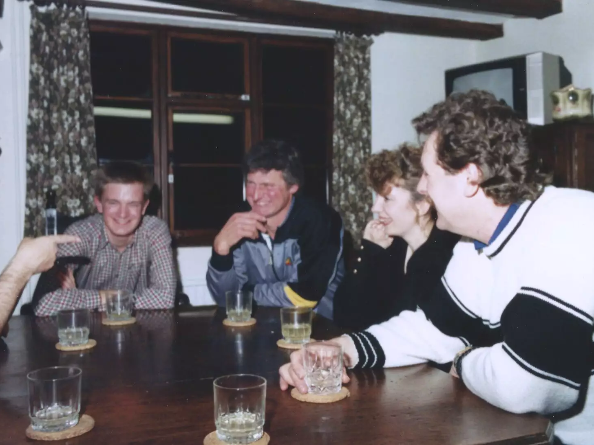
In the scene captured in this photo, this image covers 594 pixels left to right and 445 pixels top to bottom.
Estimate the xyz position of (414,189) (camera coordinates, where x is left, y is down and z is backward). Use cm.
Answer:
(-45, -13, -222)

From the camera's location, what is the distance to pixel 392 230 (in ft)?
7.50

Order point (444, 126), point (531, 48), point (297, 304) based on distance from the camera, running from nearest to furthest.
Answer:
point (444, 126) < point (297, 304) < point (531, 48)

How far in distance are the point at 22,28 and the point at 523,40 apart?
3.71 metres

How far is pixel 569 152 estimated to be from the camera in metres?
3.61

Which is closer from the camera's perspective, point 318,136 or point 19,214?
point 19,214

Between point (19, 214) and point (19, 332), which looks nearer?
point (19, 332)

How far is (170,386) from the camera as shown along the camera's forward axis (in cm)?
128

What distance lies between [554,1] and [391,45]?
127 centimetres

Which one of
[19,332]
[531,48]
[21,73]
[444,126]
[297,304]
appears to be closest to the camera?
[444,126]

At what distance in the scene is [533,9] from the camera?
4.20 meters

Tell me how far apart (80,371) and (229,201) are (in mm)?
4579

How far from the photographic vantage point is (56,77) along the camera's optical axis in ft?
12.7

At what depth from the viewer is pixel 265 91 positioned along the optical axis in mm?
4602

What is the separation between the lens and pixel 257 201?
2.75 metres

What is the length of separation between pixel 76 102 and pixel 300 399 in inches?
131

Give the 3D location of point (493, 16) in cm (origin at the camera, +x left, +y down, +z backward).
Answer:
(-160, -167, -474)

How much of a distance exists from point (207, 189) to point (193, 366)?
678 cm

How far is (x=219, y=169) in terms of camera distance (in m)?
5.48

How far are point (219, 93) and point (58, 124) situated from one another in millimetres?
1160

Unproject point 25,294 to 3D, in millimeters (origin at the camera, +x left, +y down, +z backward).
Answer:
(1798, 480, -3911)

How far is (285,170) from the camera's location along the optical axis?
2.80m

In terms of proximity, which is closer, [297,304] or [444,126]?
[444,126]
